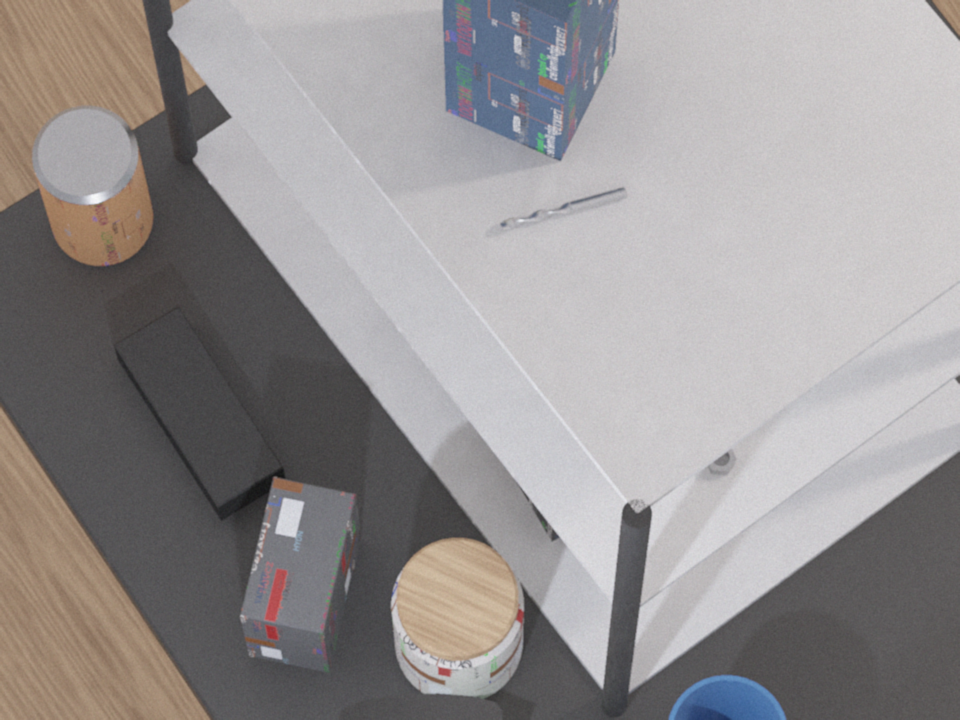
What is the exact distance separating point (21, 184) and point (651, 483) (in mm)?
1593

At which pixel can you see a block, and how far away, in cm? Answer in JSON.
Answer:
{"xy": [199, 413], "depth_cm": 254.9}

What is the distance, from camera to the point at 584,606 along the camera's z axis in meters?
2.536

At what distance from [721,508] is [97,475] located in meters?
0.450

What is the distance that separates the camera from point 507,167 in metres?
2.175

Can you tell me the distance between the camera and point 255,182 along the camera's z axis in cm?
262.6

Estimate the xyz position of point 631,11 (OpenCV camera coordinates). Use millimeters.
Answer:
(83, -190, 2203)

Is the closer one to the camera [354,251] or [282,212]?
[354,251]

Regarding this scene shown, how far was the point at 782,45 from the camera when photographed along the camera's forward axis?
7.205 ft

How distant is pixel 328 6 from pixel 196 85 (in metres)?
1.451

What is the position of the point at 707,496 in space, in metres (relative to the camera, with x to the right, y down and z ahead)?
(0.132, 0.079, 2.337)

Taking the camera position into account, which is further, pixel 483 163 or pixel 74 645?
pixel 74 645

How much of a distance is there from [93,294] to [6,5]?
3.645 feet

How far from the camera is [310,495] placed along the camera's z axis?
2462 millimetres

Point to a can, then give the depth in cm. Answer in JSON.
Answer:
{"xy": [93, 185], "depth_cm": 250.2}

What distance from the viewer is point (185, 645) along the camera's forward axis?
2536 mm

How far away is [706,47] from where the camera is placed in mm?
2196

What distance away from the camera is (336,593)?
8.098ft

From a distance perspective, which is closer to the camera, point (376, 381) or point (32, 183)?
point (376, 381)
